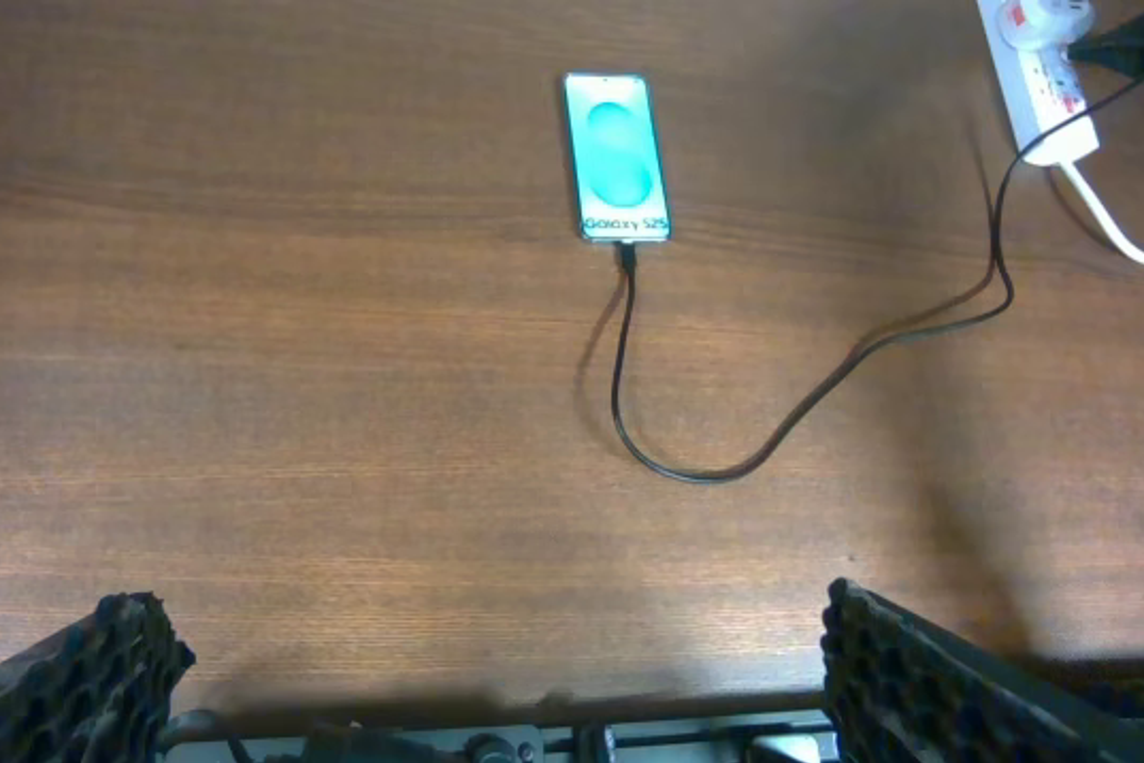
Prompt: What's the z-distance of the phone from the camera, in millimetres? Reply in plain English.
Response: The depth of the phone is 526 millimeters.

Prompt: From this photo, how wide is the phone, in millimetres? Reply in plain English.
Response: From the image, the width of the phone is estimated at 68 millimeters.

